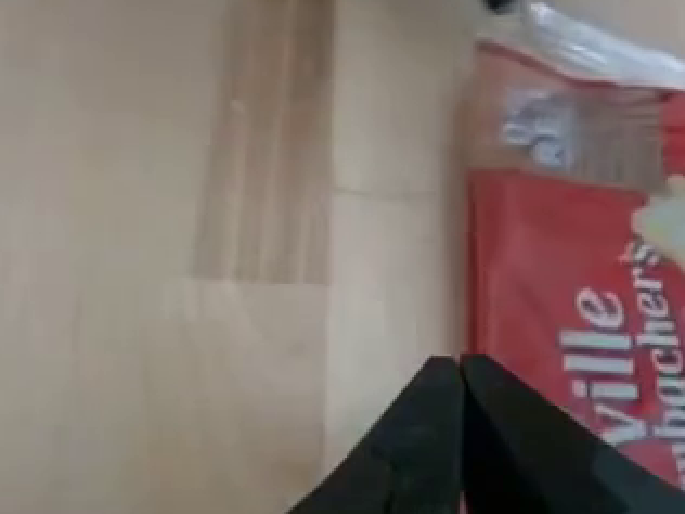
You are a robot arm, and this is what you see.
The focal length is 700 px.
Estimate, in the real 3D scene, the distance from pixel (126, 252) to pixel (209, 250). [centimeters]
1.6 cm

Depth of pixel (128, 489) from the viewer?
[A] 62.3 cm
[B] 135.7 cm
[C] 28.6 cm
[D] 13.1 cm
D

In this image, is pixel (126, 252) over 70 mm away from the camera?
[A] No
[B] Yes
B

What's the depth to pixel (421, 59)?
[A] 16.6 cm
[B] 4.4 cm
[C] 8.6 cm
A

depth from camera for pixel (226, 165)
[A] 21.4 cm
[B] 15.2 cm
B

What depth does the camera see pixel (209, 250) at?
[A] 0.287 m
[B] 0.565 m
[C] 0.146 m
C

